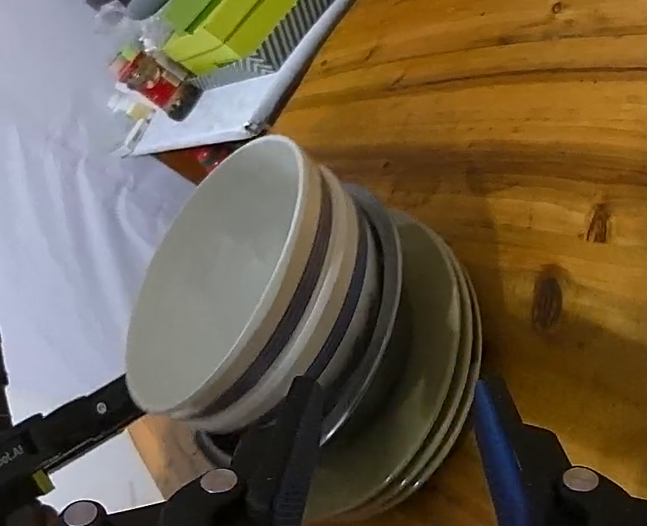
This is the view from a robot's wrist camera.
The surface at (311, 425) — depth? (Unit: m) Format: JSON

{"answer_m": 0.100}

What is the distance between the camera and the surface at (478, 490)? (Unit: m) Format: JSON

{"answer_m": 0.157}

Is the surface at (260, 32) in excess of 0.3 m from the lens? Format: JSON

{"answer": true}

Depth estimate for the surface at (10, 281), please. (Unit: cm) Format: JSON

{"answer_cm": 98.2}

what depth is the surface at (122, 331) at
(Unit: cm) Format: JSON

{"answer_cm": 117.6}

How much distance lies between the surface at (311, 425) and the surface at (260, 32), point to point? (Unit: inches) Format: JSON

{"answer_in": 21.9}

